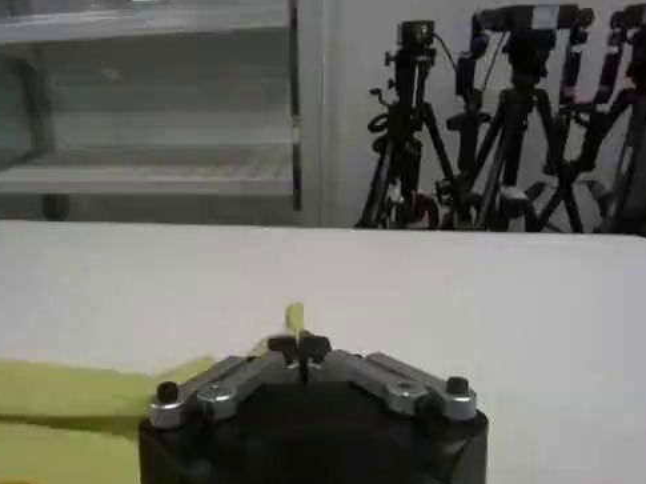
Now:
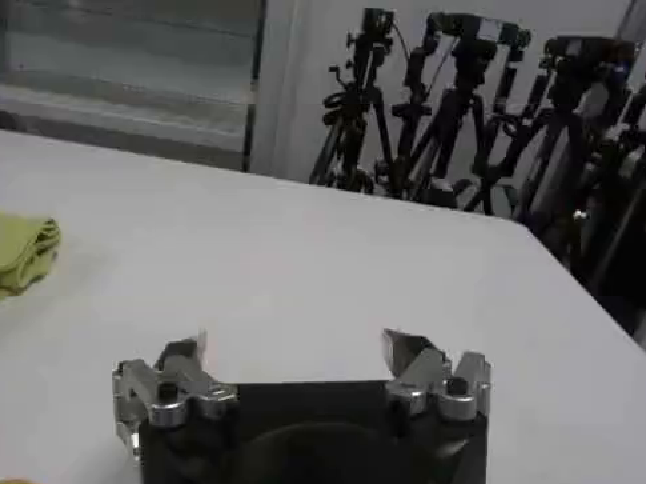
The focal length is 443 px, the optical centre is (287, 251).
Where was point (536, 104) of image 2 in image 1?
[610, 86]
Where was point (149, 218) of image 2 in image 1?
[207, 305]
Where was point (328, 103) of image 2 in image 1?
[373, 127]
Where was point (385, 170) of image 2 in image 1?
[448, 188]
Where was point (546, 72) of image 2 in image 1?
[617, 49]
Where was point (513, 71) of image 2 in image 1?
[577, 55]
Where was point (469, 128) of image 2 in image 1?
[536, 127]
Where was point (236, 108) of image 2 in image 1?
[280, 149]
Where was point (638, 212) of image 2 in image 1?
out of view
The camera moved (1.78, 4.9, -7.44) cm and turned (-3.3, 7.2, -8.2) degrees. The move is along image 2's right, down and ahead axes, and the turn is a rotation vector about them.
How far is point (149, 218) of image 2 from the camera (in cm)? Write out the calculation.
Match in image 1: (207, 305)
Lens distortion: small
Corrected for the turn = (207, 305) rotated by (3.3, -7.2, 8.2) degrees = (143, 264)
Parallax in y = 264 - 218 = 46 px
Pixels from centre = 264 - 251 = 13 px
Depth = (focal length * move down - pixels from centre * move ahead) / parallax = (443 * 4.9 - 13 * (-7.44)) / 46 = (2170.7 - (-96.72)) / 46 = 2267.42 / 46 = 49.3 cm
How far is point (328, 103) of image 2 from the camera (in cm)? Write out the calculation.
Match in image 1: (373, 127)
Lens distortion: small
Corrected for the turn = (373, 127) rotated by (3.3, -7.2, 8.2) degrees = (336, 111)
Parallax in x = 336 - 328 = 8 px, too small to triangulate
Depth by eye ~ 129.9 cm
